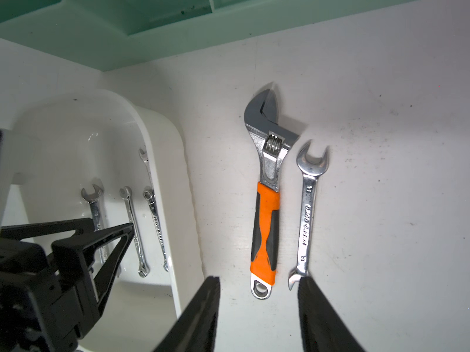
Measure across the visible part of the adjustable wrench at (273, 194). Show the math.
True span ≈ 16.0 cm
Opposite edges: (270, 89), (276, 263)
Apparent span = √((276 - 270)² + (263 - 89)²) = 174 px
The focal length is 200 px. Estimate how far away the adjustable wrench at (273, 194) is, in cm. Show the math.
Depth = focal length × true span / apparent span = 200 × 16.0 / 174 = 18.4 cm
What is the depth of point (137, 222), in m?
0.244
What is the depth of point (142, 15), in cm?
18.1
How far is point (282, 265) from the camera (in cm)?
21.4
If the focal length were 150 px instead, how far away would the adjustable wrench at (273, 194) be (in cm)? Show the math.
Depth = focal length × true span / apparent span = 150 × 16.0 / 174 = 13.8 cm
